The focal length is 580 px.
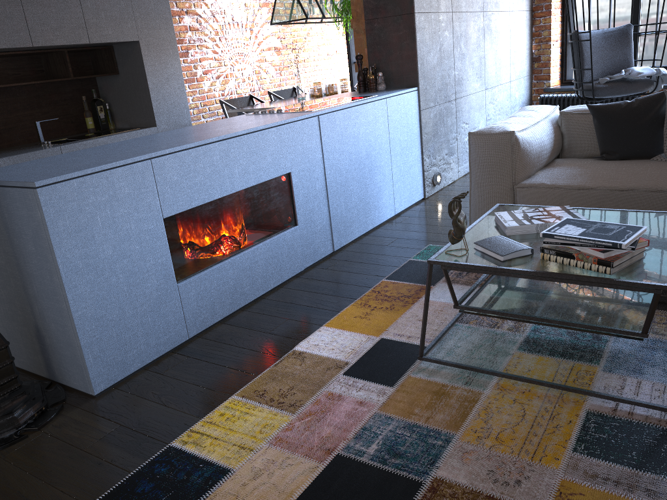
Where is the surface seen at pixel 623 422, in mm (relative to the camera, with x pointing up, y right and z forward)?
(-502, 864, 1719)

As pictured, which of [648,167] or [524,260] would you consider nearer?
[524,260]

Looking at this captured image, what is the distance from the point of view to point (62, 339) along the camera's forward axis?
2.18 metres

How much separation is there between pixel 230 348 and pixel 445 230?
177 cm

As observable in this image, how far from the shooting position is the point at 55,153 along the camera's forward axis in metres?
4.36

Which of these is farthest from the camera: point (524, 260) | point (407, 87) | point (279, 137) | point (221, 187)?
point (407, 87)

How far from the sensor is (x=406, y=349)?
7.44 ft

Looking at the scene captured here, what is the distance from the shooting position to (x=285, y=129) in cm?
299

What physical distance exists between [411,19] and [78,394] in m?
3.23

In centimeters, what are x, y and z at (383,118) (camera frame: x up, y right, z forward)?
(90, 33, 383)

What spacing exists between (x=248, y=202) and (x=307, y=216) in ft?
1.57

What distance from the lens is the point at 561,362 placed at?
206 centimetres

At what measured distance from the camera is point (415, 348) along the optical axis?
2271 mm

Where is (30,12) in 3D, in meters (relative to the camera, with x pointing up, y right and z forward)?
(1.72, -2.16, 4.11)

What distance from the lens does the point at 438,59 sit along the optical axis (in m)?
4.42

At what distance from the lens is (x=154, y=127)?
5.10 metres

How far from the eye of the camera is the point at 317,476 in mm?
1641

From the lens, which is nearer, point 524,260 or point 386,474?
point 386,474

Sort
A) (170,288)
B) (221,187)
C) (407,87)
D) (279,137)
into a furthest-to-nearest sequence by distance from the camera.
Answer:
1. (407,87)
2. (279,137)
3. (221,187)
4. (170,288)

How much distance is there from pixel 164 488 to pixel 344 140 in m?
2.32

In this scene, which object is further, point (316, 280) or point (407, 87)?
point (407, 87)

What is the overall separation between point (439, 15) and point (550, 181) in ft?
6.39

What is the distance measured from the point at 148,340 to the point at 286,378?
2.07 ft
